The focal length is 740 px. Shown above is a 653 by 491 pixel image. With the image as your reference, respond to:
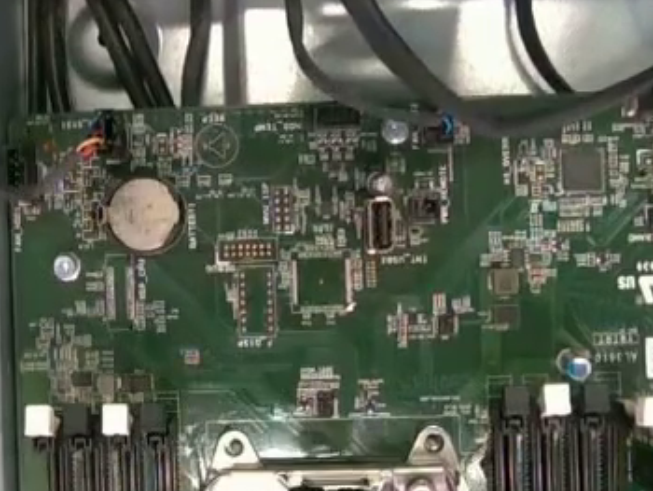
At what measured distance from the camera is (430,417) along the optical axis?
0.21m

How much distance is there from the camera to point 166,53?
0.22 meters

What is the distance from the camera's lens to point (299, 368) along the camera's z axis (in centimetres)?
20.9

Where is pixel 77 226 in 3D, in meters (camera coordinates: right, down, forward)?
(-0.071, -0.005, 0.207)

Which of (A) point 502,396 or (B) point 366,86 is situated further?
(B) point 366,86

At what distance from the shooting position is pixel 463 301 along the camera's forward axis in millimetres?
210

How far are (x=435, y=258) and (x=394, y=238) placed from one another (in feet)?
0.04

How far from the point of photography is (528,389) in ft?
0.69

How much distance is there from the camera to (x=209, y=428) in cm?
20.8

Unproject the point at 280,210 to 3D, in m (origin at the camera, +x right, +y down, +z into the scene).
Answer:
(-0.013, -0.010, 0.208)

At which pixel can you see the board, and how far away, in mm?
(312, 290), 209 mm

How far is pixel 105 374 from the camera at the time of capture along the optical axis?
0.21 metres

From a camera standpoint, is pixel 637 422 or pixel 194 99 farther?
pixel 194 99

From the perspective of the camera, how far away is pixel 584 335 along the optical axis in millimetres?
210

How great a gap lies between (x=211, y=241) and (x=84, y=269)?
1.46 inches

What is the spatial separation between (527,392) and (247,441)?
76 mm

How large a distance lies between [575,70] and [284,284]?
107 mm
